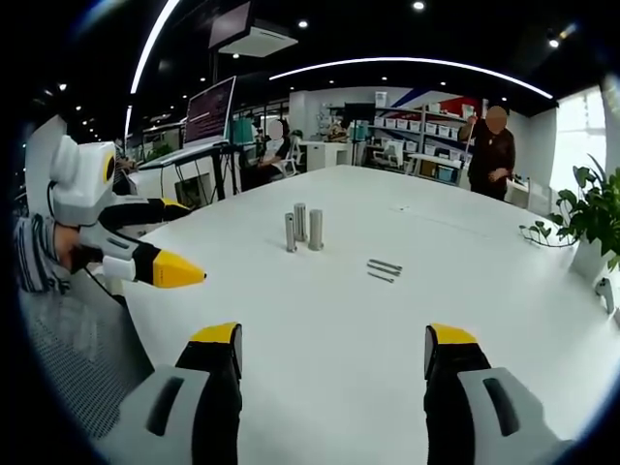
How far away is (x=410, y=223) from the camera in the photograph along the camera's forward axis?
445mm

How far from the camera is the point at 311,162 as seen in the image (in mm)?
3502

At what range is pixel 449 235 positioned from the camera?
15.58 inches

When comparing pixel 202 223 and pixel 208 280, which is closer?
pixel 208 280

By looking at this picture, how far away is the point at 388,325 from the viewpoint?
0.203 meters

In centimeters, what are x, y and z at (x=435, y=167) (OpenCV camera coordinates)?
(257.7, -158.9, 396.1)

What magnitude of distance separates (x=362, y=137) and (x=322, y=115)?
2277 millimetres

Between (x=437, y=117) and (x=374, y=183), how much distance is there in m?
4.795

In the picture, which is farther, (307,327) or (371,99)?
(371,99)

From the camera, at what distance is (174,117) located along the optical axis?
12.650 feet

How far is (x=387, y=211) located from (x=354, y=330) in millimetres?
375

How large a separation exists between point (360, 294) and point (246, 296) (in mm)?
144

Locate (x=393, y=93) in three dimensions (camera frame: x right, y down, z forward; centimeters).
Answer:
(193.3, -386.9, 428.6)

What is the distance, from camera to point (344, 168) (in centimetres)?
107.5

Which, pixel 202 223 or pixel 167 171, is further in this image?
pixel 167 171

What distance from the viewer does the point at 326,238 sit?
37.2 cm

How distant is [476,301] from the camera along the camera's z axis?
22.0 cm

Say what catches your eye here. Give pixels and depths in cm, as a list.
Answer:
- monitor (215,108): 56.2 cm
